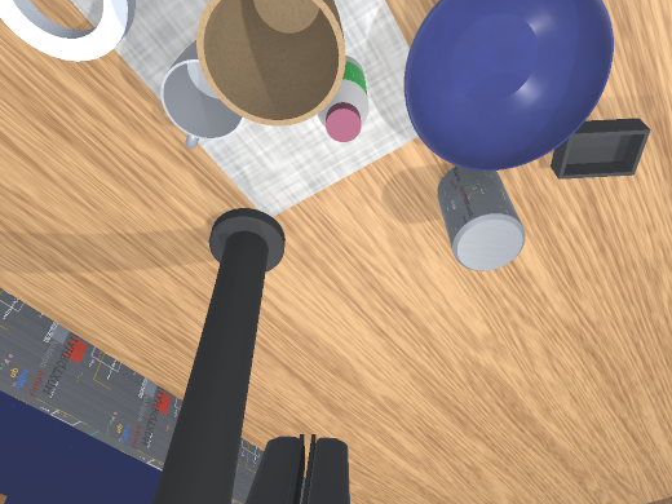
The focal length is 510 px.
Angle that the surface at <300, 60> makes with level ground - 83 deg
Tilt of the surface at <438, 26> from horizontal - 35 deg
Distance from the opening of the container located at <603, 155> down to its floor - 2 cm
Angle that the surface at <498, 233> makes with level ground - 0 deg
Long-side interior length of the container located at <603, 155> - 8 cm
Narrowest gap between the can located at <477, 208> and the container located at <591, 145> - 6 cm
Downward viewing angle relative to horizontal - 51 deg
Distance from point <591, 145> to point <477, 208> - 17 cm
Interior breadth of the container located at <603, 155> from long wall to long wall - 4 cm
